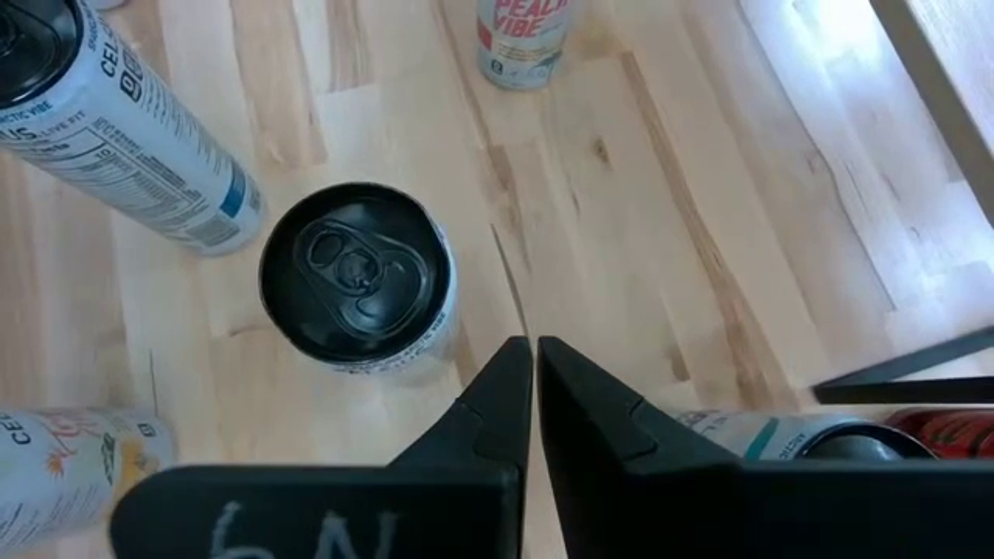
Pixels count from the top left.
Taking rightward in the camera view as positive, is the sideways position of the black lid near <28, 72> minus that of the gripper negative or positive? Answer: Negative
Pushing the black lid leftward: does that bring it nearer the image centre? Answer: No
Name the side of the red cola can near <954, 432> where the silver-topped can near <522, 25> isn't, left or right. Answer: Right
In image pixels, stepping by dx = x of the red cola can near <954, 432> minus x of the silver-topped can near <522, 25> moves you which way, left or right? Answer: Right
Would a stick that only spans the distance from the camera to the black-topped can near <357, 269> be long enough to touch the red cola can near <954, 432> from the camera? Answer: No
